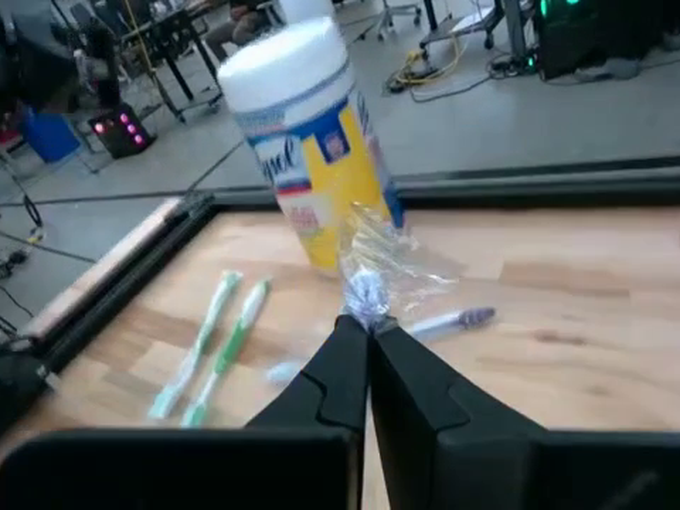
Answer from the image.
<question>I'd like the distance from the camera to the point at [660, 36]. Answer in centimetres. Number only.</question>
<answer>249.7</answer>
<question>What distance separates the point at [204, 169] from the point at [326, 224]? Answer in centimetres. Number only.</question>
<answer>337.2</answer>
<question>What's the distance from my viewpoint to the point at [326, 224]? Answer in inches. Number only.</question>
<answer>16.0</answer>
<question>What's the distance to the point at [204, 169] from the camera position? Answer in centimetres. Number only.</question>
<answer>355.0</answer>
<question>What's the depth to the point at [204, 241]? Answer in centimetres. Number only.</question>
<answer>62.6</answer>
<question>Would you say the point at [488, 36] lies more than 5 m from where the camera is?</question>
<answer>no</answer>
